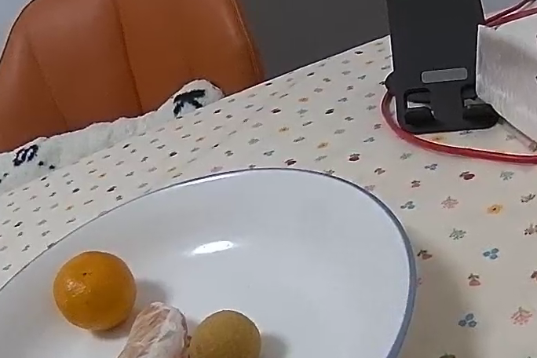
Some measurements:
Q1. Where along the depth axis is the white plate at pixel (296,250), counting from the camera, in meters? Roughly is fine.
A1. 0.26 m

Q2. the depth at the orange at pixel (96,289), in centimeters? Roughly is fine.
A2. 27 cm

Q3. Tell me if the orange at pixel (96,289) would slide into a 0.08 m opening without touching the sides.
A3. Yes

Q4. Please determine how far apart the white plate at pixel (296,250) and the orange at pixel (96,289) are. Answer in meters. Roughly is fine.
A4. 0.09 m

